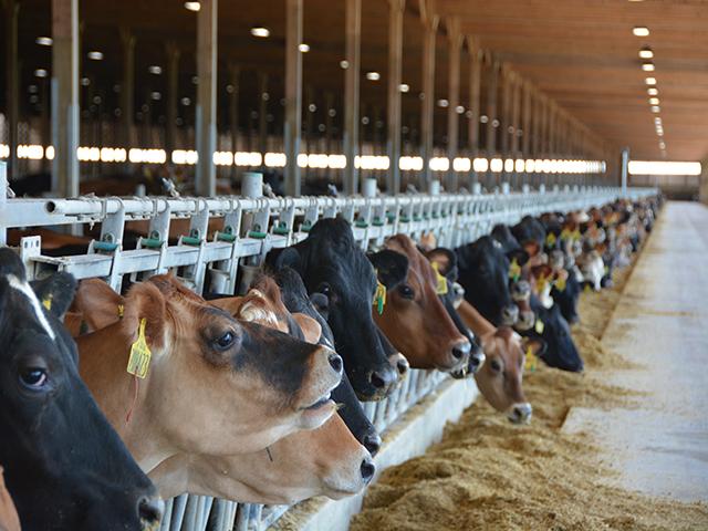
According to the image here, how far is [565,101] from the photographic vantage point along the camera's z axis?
40.8 m

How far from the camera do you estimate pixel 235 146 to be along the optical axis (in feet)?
113

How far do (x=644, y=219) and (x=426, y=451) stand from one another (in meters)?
31.2

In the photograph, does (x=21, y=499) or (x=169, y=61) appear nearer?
(x=21, y=499)

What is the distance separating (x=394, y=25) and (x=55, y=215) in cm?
1412

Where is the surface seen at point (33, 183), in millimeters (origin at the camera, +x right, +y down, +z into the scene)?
(-4647, -1196, 16438)

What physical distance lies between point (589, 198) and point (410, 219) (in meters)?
22.6

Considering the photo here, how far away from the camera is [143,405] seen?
302 centimetres

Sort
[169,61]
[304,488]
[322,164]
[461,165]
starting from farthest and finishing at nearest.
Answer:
[461,165] > [322,164] > [169,61] > [304,488]

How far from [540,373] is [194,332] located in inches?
333

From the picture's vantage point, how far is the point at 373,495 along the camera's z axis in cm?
650

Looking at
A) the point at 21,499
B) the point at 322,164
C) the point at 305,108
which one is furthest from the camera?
the point at 322,164

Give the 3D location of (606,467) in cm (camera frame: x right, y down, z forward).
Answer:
(166, 132, 742)

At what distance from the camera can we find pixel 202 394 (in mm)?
2959

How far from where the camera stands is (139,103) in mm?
45188

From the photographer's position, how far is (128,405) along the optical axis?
2.98 m

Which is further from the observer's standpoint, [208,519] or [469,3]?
[469,3]

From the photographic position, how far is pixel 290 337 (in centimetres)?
301

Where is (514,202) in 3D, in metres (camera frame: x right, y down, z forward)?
(2.19, -0.85, 15.42)

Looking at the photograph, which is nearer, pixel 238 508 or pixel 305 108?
pixel 238 508

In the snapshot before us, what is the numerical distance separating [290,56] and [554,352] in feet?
16.4

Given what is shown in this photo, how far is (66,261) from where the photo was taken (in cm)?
338

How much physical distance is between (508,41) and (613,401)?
1575cm
